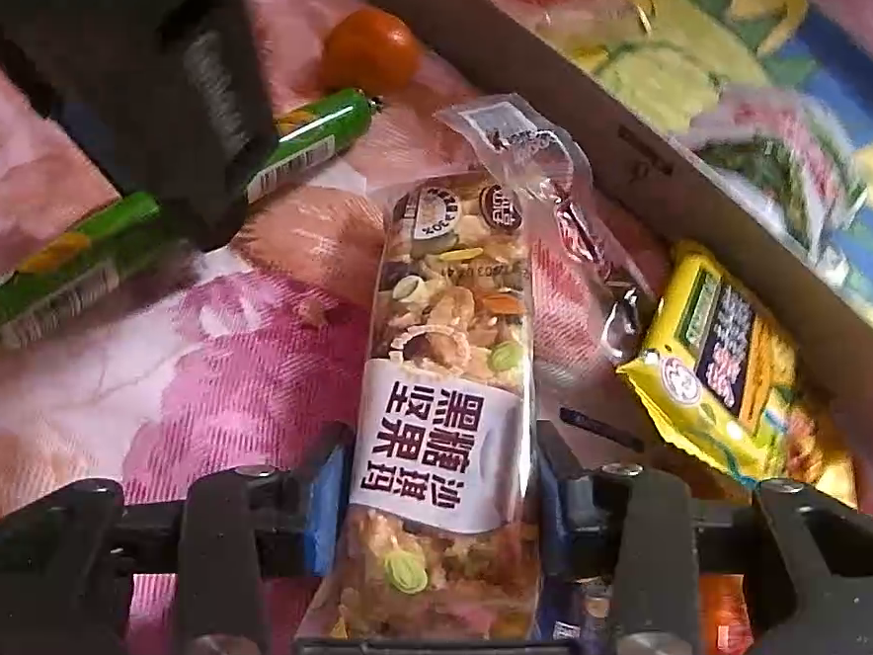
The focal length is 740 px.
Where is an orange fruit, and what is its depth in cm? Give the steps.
Location: (372, 51)
Edge pixels: (323, 45), (421, 57)
Size in pixels = sqrt((421 - 323)**2 + (57 - 45)**2) = 99 px
Physical size ~ 3.5 cm
Distance = focal length * physical size / size in pixels = 740 * 3.5 / 99 = 26.2 cm
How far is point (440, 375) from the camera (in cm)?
12.8
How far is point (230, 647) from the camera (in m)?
0.056
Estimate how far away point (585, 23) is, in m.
0.306
